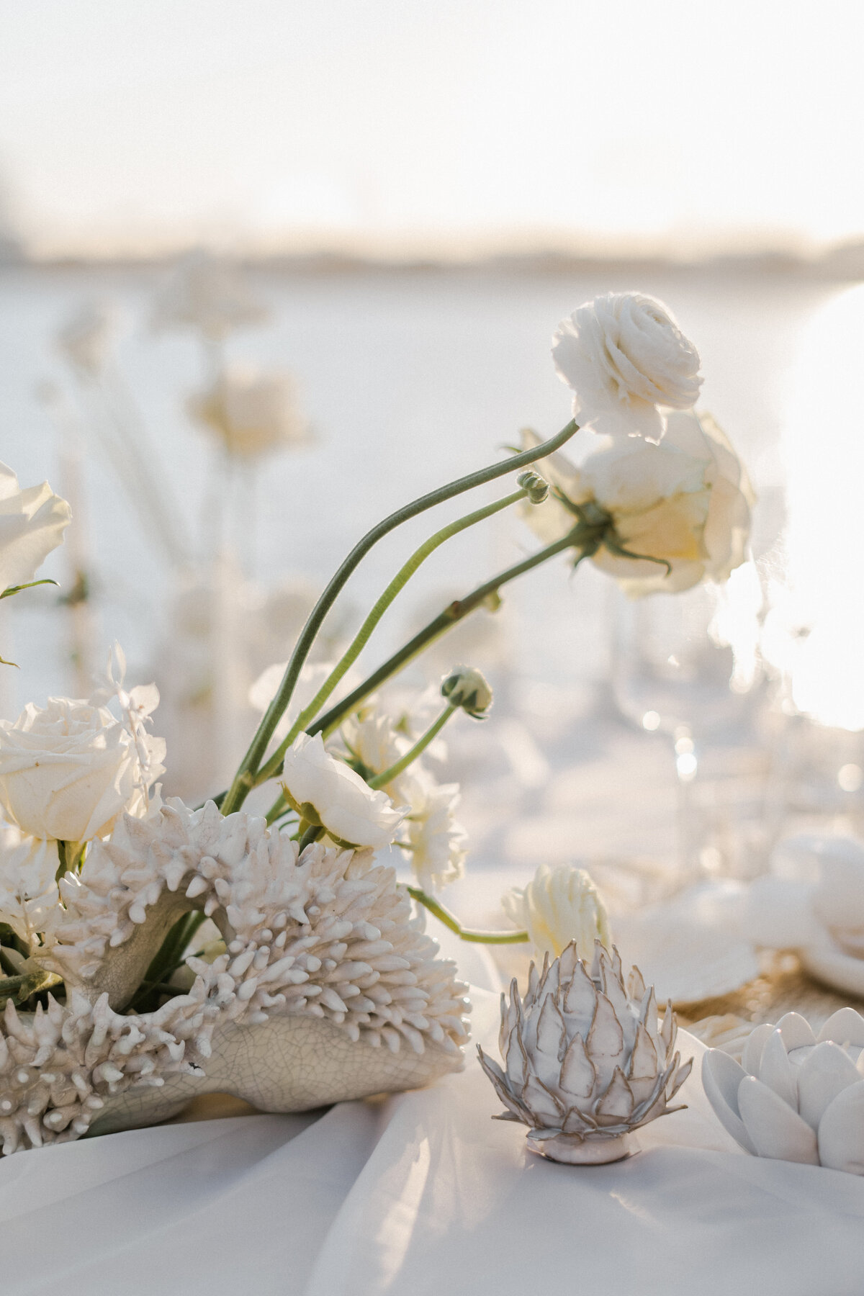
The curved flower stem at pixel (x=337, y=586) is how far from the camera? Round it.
The curved flower stem at pixel (x=337, y=586) is at a depth of 53 cm.
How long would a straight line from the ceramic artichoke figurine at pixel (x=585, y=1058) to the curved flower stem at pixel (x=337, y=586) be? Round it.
The ceramic artichoke figurine at pixel (x=585, y=1058) and the curved flower stem at pixel (x=337, y=586) are 20 cm apart.
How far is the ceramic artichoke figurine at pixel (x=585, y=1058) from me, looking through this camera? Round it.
The image puts the ceramic artichoke figurine at pixel (x=585, y=1058) at a depth of 52 cm.
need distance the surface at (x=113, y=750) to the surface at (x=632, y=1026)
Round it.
As the crow flies, the surface at (x=113, y=750) to the surface at (x=632, y=1026) is 22 cm.
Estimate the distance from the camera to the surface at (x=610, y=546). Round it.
From where the picture was taken, the surface at (x=610, y=546) is about 59 cm away.
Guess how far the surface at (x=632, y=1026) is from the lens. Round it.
From the lens, the surface at (x=632, y=1026) is about 53 cm away.
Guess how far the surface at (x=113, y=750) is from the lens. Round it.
The distance between the lens and the surface at (x=113, y=750) is 52 cm.
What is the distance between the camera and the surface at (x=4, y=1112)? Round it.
The surface at (x=4, y=1112) is at a depth of 52 cm.
